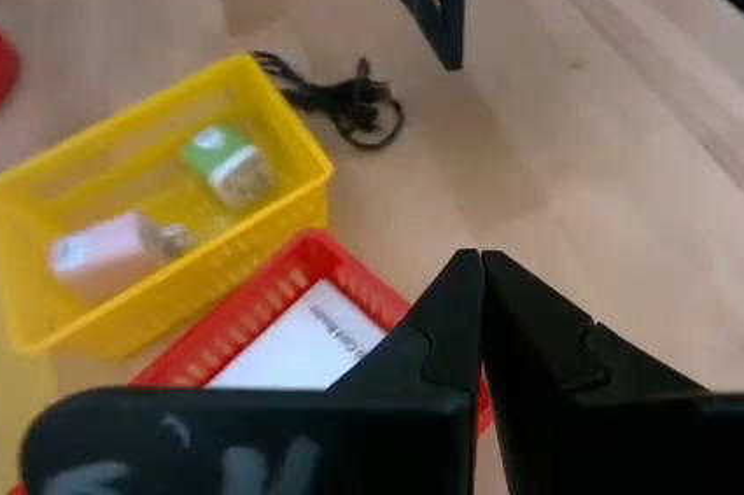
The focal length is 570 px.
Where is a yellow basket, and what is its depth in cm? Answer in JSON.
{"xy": [112, 172], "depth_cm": 31.1}
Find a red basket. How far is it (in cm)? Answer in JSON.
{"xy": [310, 259], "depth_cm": 25.2}
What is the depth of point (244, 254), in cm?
26.5
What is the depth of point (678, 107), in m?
0.335
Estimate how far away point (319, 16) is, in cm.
42.2
